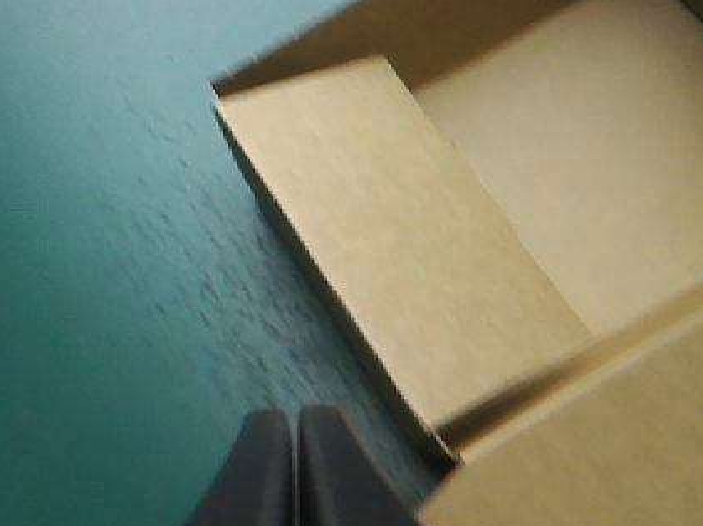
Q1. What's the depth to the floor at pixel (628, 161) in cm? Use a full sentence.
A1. The depth of the floor at pixel (628, 161) is 46.1 cm.

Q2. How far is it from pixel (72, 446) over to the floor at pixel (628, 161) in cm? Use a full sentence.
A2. The distance of pixel (72, 446) from the floor at pixel (628, 161) is about 33.2 cm.

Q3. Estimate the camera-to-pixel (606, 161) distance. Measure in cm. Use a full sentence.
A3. Relative to the camera, pixel (606, 161) sits at a depth of 46.2 cm.

